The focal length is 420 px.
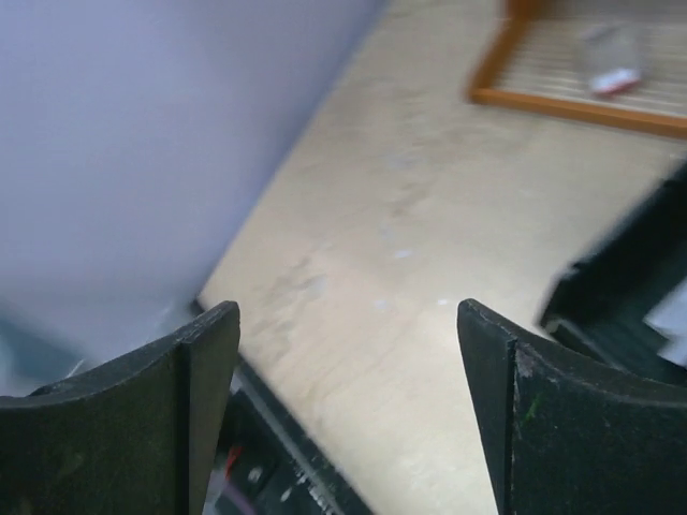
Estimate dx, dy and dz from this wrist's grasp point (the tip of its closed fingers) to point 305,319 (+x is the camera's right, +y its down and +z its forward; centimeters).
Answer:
(-6.2, 6.2, 43.7)

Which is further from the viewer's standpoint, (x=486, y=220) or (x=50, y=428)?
(x=486, y=220)

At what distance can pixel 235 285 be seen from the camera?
70.3cm

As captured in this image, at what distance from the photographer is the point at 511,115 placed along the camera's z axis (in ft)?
1.670

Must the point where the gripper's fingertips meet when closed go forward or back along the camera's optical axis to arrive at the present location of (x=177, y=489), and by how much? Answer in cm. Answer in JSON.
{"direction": "back", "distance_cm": 5.2}

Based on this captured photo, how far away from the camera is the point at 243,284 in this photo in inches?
27.21

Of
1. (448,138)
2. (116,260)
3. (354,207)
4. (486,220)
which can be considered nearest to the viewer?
(486,220)

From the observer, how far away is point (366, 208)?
1.944ft

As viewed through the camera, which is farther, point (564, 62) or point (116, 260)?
point (116, 260)

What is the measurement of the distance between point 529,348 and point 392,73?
64.7cm

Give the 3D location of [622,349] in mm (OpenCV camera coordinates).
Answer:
(234, 74, 359)

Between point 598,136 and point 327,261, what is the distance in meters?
0.359

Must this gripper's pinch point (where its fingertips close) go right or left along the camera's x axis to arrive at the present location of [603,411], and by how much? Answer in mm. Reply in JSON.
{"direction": "right", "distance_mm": 40}

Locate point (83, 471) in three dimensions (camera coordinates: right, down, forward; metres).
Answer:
(-0.042, 0.033, 0.065)

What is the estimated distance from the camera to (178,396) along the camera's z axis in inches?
3.86

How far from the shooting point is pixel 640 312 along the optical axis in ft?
1.183

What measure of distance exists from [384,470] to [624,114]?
437 millimetres

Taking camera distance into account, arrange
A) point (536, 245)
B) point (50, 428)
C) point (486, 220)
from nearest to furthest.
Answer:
1. point (50, 428)
2. point (536, 245)
3. point (486, 220)

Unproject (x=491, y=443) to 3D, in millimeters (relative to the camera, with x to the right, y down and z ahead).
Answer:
(39, 50, 116)

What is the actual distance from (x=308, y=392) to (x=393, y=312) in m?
0.154

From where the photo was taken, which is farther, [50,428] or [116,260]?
[116,260]

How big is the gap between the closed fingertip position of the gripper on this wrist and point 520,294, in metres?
0.330

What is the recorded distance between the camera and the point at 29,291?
615 millimetres

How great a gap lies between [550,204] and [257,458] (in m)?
0.470

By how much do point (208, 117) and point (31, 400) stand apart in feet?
2.230

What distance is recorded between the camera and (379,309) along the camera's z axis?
0.523 metres

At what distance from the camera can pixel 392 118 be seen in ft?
2.051
